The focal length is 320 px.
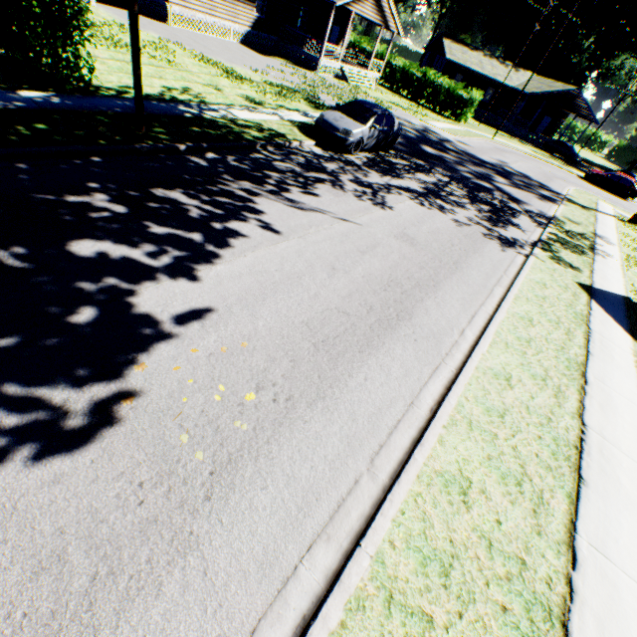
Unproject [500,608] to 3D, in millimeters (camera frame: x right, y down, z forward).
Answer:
(1832, 2927, 3213)

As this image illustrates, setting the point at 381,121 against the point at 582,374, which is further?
the point at 381,121

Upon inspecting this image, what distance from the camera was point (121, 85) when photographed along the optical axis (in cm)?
1068

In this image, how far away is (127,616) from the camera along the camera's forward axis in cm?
249

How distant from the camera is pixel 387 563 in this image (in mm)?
3186

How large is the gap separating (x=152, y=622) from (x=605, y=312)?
12389mm

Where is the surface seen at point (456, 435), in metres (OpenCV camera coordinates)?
(1.98, 1.68, 4.57)

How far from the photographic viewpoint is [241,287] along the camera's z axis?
5.52m

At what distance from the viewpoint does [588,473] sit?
4.85 meters

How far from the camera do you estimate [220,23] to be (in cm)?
2339

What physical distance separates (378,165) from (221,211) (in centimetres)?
882

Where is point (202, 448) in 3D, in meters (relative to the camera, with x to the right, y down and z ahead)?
(-1.28, 1.43, 3.51)

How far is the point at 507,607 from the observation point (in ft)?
10.6

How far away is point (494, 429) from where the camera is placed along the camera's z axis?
4.88 m

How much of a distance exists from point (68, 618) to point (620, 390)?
937cm

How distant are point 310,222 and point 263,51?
90.2 feet

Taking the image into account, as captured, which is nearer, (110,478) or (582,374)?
(110,478)

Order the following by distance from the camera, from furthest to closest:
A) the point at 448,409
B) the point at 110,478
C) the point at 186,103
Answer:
the point at 186,103 > the point at 448,409 > the point at 110,478

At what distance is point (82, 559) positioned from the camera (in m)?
2.62

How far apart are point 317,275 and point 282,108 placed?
12.0m

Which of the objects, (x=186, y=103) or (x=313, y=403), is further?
(x=186, y=103)

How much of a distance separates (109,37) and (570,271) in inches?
851

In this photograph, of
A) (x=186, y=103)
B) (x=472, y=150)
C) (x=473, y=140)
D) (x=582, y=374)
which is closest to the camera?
(x=582, y=374)
